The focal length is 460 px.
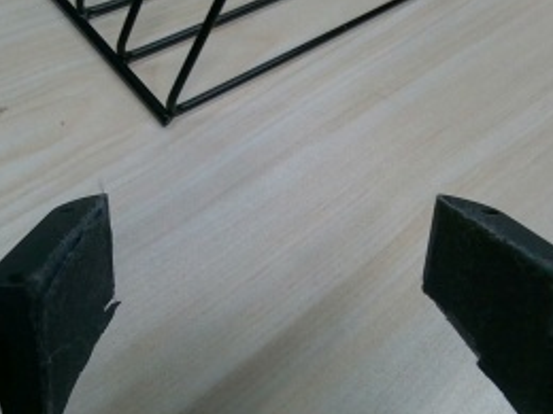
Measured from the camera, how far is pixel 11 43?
6.72 inches

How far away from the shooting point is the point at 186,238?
147mm

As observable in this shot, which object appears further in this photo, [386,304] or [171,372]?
[386,304]

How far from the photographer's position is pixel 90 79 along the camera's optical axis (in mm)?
170

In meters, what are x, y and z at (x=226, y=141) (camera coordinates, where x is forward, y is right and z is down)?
(0.169, -0.019, -0.024)

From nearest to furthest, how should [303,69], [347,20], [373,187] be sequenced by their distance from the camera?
[373,187]
[303,69]
[347,20]

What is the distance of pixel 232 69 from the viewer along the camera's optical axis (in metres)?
0.188

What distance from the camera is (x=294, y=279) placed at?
0.486 ft

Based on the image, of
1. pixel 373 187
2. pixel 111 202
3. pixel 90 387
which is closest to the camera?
pixel 90 387

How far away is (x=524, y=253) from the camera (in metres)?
0.077

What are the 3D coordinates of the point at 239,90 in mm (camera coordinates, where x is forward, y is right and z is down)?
(183, -15, -47)

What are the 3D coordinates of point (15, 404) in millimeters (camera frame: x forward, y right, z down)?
(66, -39, 30)

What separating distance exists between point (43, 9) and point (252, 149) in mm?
109

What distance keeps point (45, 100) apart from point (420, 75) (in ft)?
0.511

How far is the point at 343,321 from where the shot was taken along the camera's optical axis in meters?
0.145

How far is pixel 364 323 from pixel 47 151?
0.390 feet

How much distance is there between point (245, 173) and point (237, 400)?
0.075 m

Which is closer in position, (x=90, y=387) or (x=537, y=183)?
(x=90, y=387)

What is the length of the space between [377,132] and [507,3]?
0.129m

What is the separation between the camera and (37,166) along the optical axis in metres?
0.148

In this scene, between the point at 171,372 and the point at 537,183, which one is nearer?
the point at 171,372

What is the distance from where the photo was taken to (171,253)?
0.470 ft

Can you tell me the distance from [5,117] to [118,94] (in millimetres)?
41
